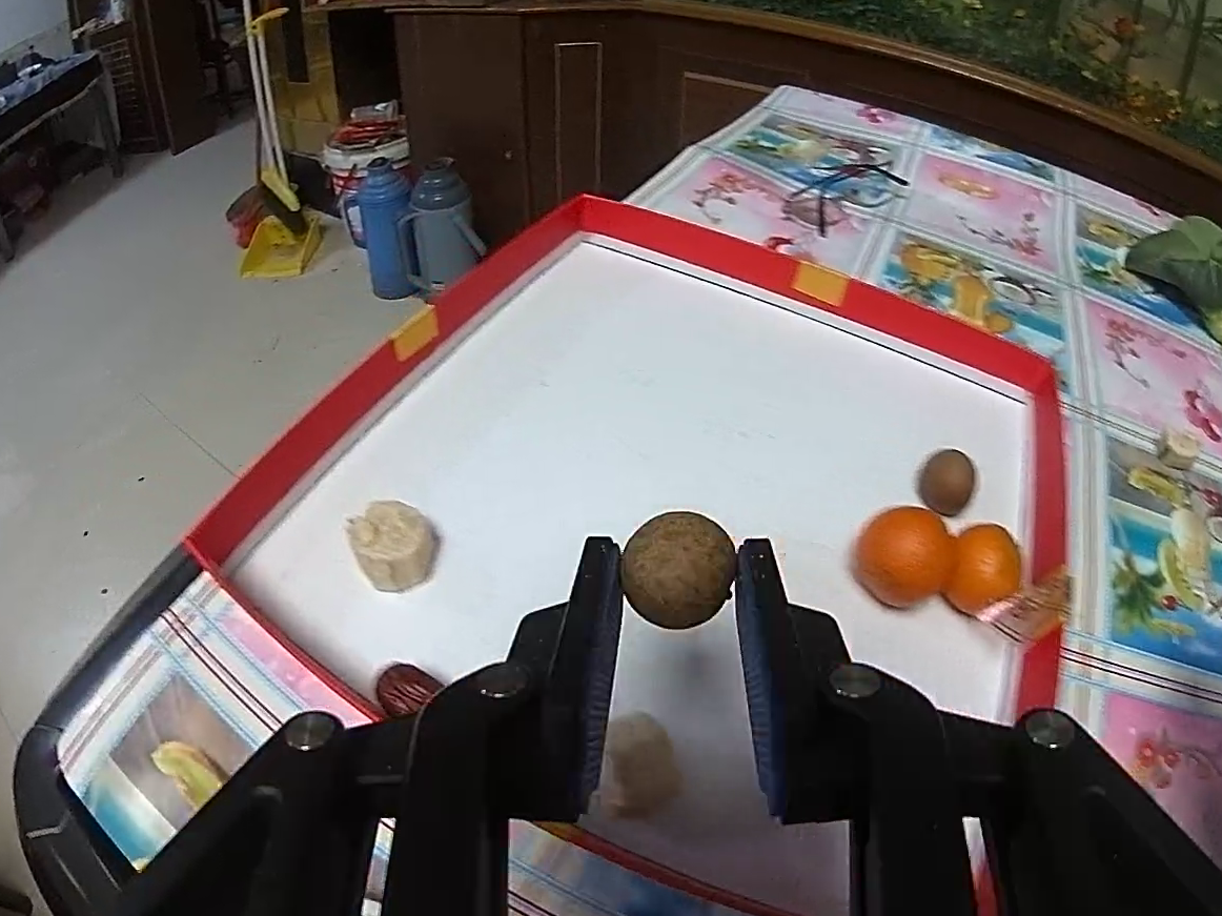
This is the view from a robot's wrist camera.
Operator: Which of the small brown fruit at pixel 945,481 or the dark red date does not have the other one to its left, from the camera's view?
Robot: the dark red date
Operator: If a cloth were dragged sideways across the view toward the left, which would be the final one it met, the dark red date or the small brown fruit at pixel 945,481?
Robot: the dark red date
Operator: Counting pixel rows from the top of the image, which of the small brown fruit at pixel 945,481 or the dark red date has the higher row index?
Robot: the dark red date
